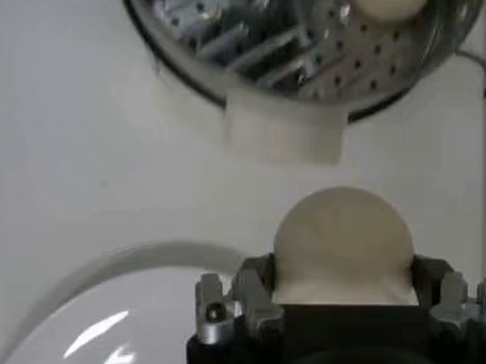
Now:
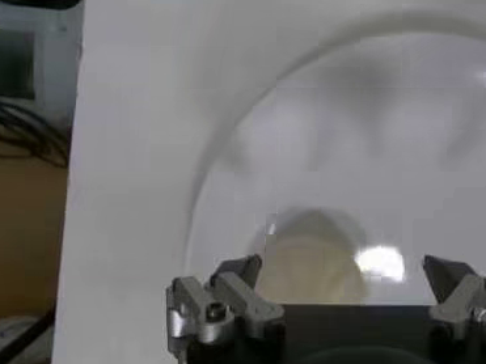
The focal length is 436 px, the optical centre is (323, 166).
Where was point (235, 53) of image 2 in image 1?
[36, 269]
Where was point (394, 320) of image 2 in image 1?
on the gripper
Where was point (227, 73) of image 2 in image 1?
[28, 285]
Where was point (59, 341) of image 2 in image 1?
out of view
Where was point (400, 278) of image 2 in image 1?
out of view
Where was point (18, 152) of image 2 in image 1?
out of view
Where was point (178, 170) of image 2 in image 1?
out of view
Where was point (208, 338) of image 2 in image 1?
on the gripper
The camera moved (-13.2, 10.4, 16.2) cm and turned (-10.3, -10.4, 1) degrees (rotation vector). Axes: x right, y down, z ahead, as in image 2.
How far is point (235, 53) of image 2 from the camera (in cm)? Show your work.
In image 1: (36, 269)
Lens distortion: small
Corrected for the turn = (36, 269) rotated by (10.3, 10.4, -1) degrees = (145, 187)
Shift in y = 187 - 53 = 134 px
Pixels from centre = 187 - 166 = 21 px
Depth = (focal length * move down - pixels from centre * move ahead) / shift = (436 * 10.4 - 21 * 16.2) / 134 = (4534.4 - 340.2) / 134 = 4194.2 / 134 = 31.3 cm
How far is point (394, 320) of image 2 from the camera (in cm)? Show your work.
In image 1: it moves with the camera, so can't triangulate
Estimated depth ~ 15.9 cm
